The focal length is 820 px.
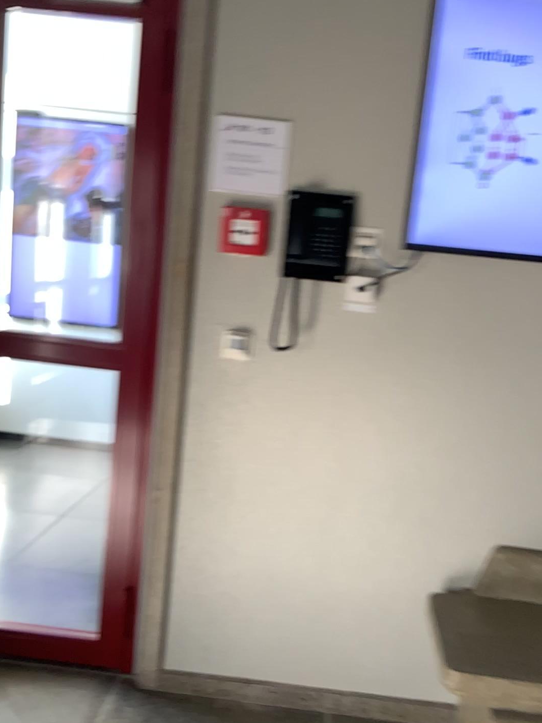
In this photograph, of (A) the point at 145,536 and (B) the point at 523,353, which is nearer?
(B) the point at 523,353

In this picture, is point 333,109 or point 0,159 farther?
point 0,159

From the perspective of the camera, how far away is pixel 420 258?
95.4 inches

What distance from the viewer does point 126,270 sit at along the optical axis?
259 cm

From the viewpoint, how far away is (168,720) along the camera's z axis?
2.47 metres

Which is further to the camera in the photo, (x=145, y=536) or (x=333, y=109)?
(x=145, y=536)

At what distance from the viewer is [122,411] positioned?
2623 millimetres

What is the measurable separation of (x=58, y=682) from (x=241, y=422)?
3.41ft

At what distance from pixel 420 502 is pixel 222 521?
626 mm

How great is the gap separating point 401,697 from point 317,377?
1.09 m

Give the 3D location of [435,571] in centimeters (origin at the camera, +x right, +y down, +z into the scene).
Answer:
(52, 66, 253)

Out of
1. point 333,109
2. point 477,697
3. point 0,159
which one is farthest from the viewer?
point 0,159

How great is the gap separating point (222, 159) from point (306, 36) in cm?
41

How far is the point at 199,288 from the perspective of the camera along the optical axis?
8.17 ft

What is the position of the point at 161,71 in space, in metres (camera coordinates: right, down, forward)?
(-0.32, -0.85, 2.46)

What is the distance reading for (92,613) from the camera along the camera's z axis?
307cm

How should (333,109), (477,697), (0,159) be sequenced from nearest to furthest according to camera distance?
(477,697), (333,109), (0,159)

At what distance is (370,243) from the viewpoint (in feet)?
7.96

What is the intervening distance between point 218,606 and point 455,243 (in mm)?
1350

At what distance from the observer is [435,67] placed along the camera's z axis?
2289 millimetres

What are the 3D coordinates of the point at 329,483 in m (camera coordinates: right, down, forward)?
(0.18, 0.38, 2.54)

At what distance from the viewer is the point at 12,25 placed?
8.30ft

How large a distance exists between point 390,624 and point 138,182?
159cm
